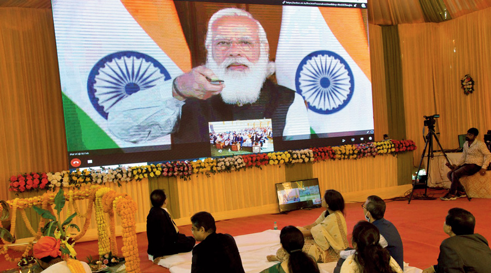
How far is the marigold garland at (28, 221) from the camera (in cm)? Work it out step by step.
Edges: (20, 208), (35, 237)
Physical size ≈ 36.1 cm
Apparent size = √((35 − 20)² + (237 − 208)²) = 33 px
Focal length ≈ 400 px
Distance from the camera = focal length × physical size ÷ apparent size = 400 × 36.1 ÷ 33 = 437.6 cm
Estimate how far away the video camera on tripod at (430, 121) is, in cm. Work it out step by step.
Edges: (423, 116), (439, 116)
Physical size ≈ 29.9 cm
Apparent size = 439 − 423 = 16 px
Distance from the camera = focal length × physical size ÷ apparent size = 400 × 29.9 ÷ 16 = 747.5 cm
